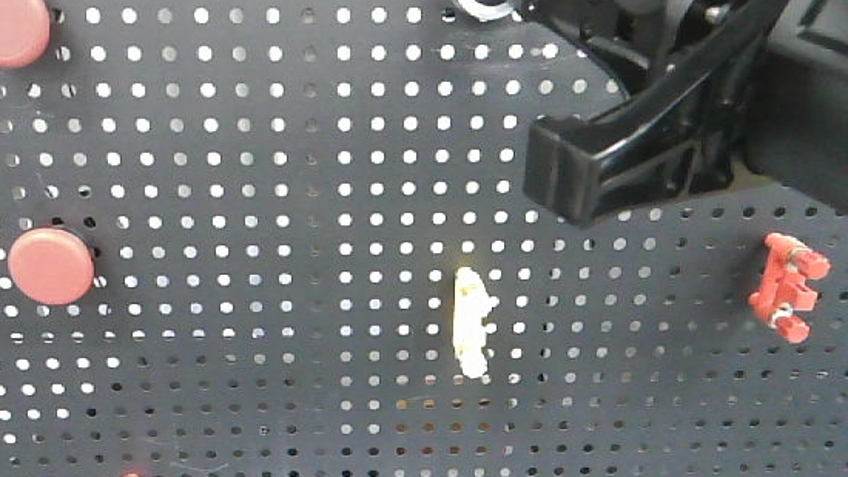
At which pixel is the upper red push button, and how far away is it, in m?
(3, 22), 0.317 m
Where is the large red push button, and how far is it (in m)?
(51, 266), 0.364 m
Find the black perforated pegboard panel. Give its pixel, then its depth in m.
(216, 332), 0.408 m
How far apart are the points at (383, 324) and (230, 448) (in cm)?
11.7
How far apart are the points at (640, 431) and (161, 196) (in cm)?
30.0
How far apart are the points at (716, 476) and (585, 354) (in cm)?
12.3
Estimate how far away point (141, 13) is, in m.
0.340
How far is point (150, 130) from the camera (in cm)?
36.1
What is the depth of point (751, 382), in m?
0.434
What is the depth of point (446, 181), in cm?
37.5
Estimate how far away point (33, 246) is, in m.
0.361
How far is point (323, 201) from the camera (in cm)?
37.9
